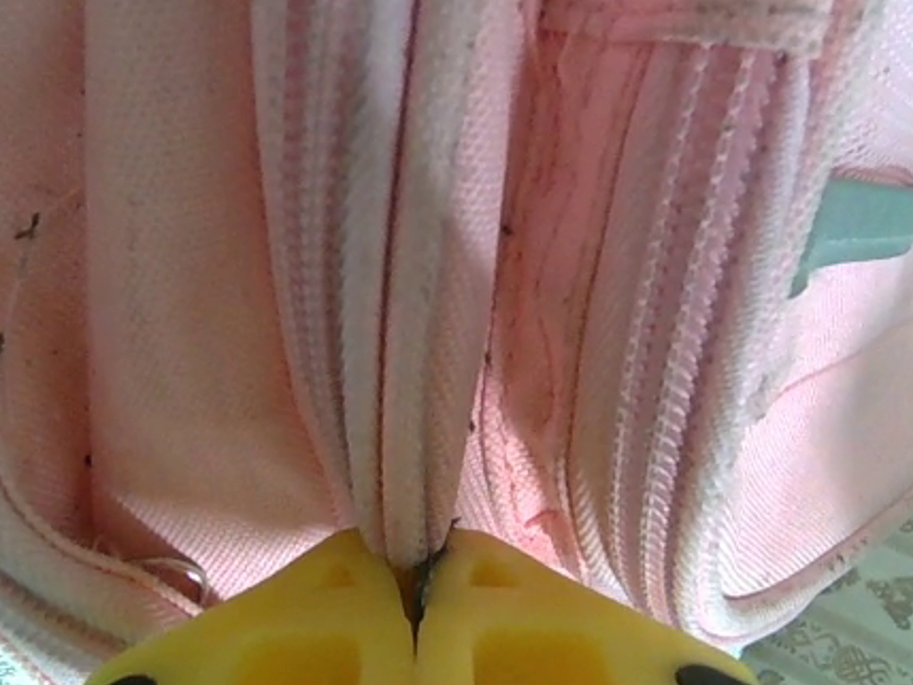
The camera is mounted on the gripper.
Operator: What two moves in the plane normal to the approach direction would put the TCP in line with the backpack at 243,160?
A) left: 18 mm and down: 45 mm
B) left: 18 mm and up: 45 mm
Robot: B
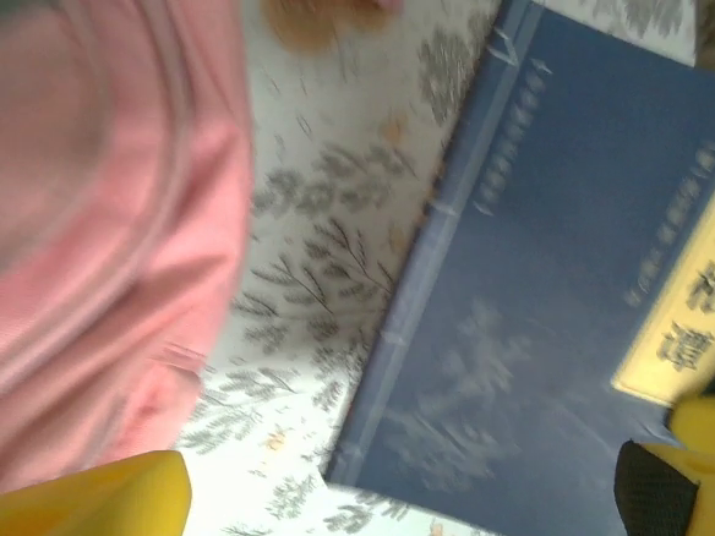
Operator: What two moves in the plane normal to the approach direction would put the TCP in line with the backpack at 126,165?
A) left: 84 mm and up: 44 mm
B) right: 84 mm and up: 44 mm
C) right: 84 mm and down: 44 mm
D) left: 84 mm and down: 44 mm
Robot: A
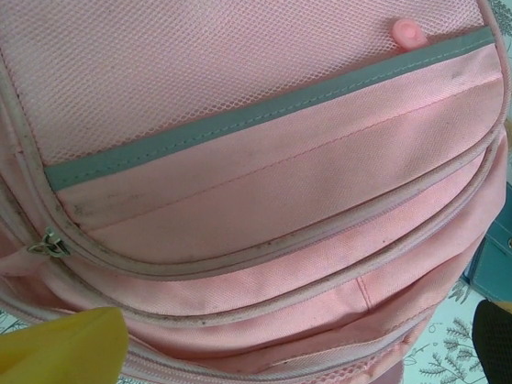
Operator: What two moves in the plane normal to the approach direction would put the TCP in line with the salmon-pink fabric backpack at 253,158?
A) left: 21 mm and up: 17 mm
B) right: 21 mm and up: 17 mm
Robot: A
